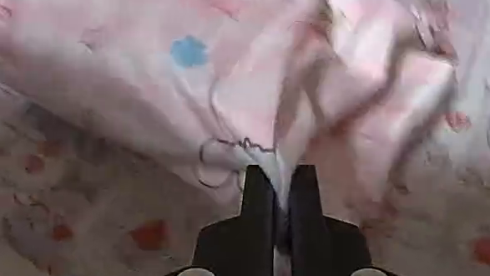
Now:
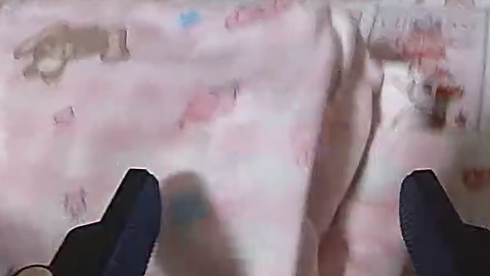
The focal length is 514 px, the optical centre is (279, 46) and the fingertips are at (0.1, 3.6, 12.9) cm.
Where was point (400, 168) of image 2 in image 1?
[400, 92]
